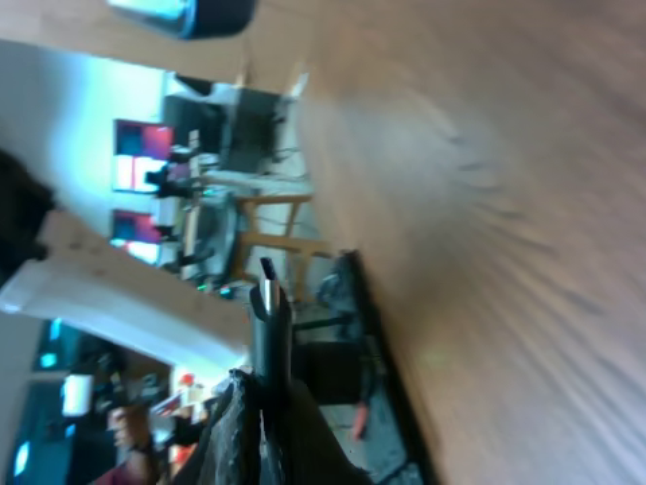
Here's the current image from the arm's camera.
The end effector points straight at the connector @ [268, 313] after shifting 0.1 inches to the left and 0.8 inches up.
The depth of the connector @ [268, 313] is 3.5 inches.
